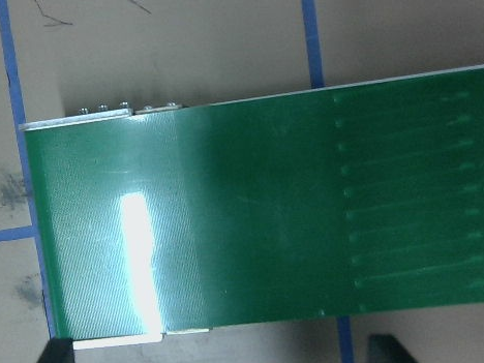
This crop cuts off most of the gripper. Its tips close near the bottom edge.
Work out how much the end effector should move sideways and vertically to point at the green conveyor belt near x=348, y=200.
Right 10 centimetres, then up 3 centimetres
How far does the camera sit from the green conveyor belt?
31 centimetres
